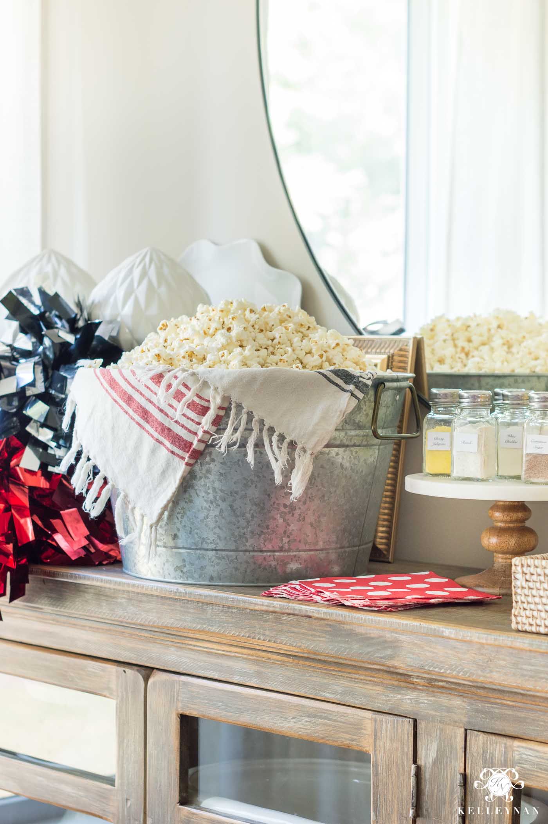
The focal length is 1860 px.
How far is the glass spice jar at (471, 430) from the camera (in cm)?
214.2
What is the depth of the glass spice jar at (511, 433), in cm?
214.5
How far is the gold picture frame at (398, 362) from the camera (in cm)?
237.0
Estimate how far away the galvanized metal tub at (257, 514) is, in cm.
215.8
